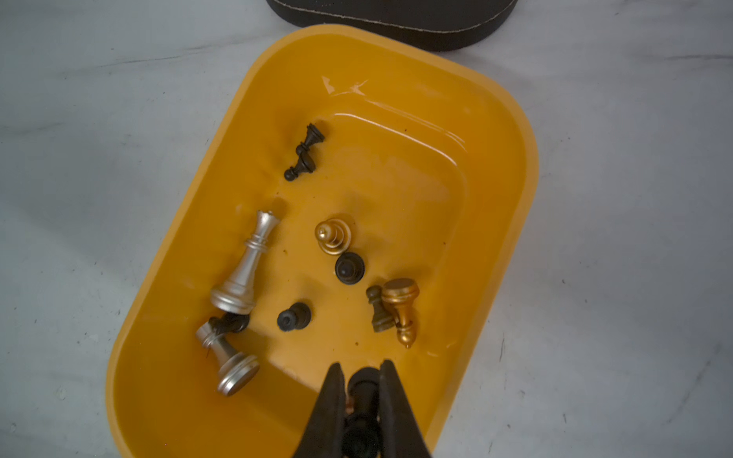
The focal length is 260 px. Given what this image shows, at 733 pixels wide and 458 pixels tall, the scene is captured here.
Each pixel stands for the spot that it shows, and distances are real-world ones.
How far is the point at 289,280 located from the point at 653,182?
25.7 cm

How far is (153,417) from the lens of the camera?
143mm

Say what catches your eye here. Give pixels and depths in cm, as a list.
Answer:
- box (421,188): 19.1 cm
- black pawn (362,394): 8.4 cm

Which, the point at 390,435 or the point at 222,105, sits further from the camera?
the point at 222,105

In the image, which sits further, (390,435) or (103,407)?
(103,407)

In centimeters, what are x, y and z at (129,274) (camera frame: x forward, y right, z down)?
(20.9, -19.2, 3.4)

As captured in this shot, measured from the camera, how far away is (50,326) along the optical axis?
0.210 metres

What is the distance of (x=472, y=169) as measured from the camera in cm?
18.2

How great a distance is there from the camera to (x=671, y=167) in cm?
18.2

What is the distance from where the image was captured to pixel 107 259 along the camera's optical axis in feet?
0.696

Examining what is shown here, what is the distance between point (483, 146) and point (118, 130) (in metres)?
0.297

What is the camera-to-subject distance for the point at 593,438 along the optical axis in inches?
6.59

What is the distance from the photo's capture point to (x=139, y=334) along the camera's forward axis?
0.463 feet

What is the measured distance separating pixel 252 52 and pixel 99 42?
155 mm

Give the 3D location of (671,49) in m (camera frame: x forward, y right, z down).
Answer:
(0.191, 0.214, -0.117)

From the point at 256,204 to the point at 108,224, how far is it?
0.466ft

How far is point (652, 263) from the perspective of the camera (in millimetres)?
176

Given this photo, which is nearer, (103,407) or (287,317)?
(287,317)
